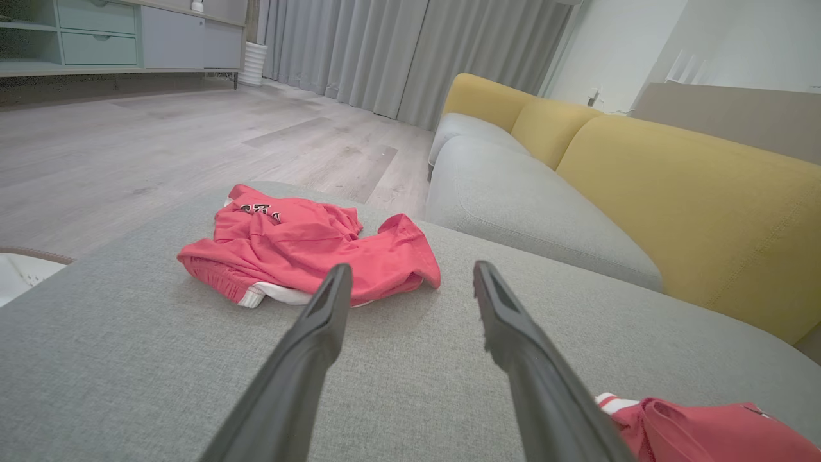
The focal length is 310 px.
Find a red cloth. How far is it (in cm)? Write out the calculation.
Location: (283, 238)
Endpoints: (213, 238), (440, 280)
Apparent size = sqrt((440 - 213)^2 + (280 - 238)^2) = 231 px
True size: about 21.1 cm
Distance = focal length * true size / apparent size = 310 * 21.1 / 231 = 28.3 cm
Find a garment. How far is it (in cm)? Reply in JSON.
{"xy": [671, 432], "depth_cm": 19.1}
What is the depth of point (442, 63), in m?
3.396
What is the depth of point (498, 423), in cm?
22.2
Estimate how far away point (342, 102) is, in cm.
361.8
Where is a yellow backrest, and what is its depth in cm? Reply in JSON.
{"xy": [710, 199], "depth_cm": 73.6}
